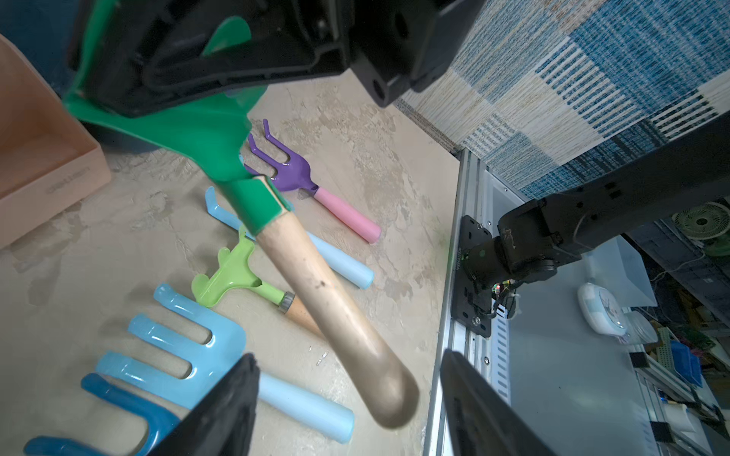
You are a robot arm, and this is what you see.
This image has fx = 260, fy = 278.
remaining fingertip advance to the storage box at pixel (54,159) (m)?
Roughly 0.156 metres.
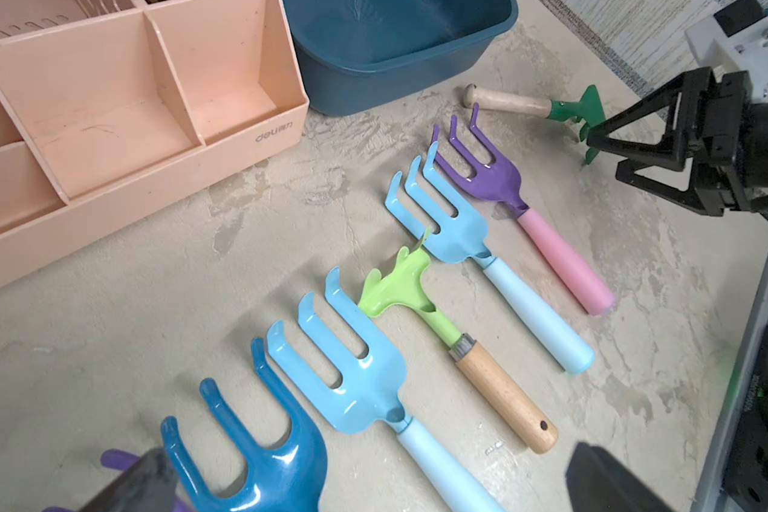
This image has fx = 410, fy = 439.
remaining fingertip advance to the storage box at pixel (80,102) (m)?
Roughly 0.185 metres.
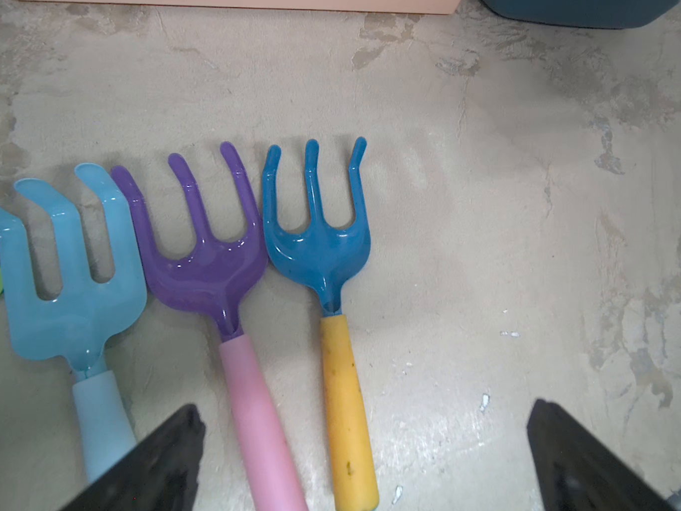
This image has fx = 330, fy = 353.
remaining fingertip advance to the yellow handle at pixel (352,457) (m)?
Roughly 0.051 metres.
